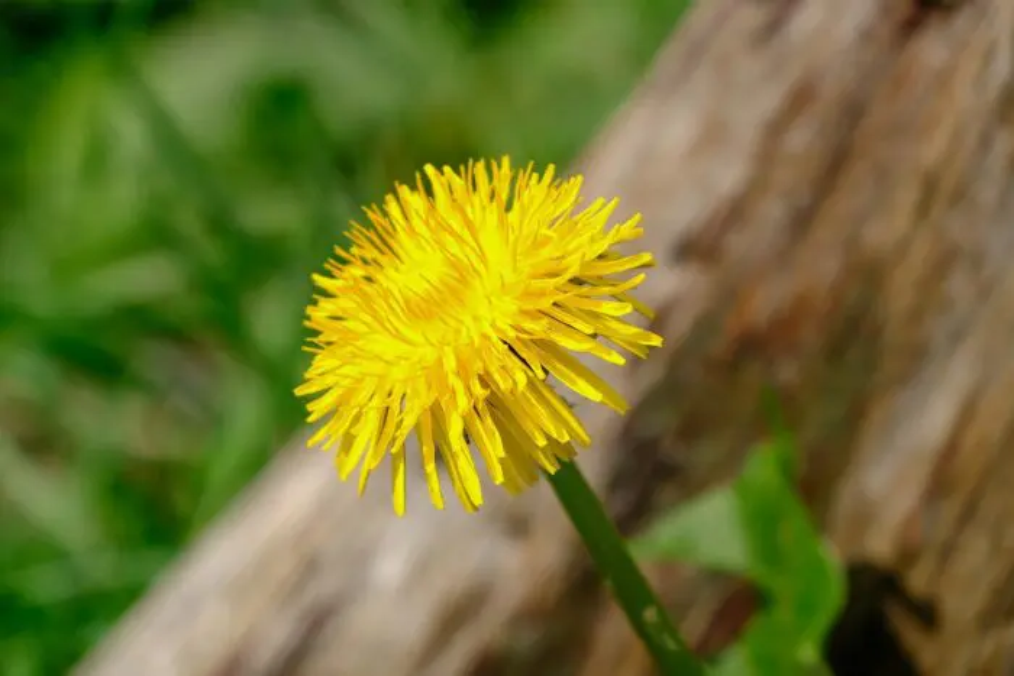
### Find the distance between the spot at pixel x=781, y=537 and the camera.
around 7.3 inches

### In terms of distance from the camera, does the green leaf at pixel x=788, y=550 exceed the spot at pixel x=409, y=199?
yes

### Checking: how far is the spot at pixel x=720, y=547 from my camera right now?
around 7.5 inches

